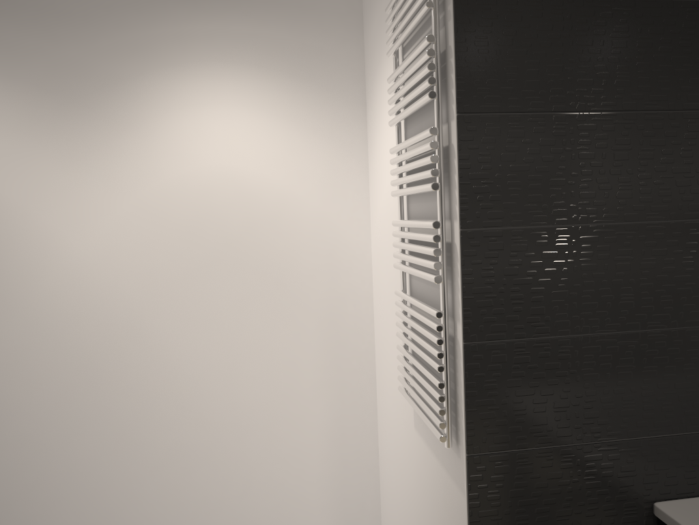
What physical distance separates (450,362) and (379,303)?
0.96 meters

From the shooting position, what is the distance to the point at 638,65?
1.53 metres

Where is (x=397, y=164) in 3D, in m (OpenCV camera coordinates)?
(0.16, -0.25, 1.96)

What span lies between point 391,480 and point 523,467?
1037 mm

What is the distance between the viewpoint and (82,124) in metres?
2.46

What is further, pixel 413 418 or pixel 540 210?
pixel 413 418

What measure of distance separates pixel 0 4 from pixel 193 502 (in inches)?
86.0

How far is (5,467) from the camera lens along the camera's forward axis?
8.11ft

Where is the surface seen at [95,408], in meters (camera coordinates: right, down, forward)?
(-1.06, 0.69, 2.51)

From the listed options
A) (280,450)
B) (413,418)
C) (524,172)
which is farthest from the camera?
(280,450)

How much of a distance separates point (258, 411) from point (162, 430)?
0.40m

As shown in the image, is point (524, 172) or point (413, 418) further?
point (413, 418)

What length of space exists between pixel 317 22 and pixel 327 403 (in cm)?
165

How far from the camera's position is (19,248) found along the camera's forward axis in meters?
2.44

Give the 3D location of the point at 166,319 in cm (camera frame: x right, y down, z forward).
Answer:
(-77, 32, 254)

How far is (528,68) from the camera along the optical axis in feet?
4.86

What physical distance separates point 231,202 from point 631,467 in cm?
175

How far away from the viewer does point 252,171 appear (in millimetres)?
2569

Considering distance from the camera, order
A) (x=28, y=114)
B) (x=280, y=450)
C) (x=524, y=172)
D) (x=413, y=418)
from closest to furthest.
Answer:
(x=524, y=172)
(x=413, y=418)
(x=28, y=114)
(x=280, y=450)

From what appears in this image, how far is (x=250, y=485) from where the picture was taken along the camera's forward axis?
2.62 metres

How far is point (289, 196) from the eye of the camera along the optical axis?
8.51ft

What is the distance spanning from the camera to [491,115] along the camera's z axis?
147 centimetres

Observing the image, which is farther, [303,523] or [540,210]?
[303,523]
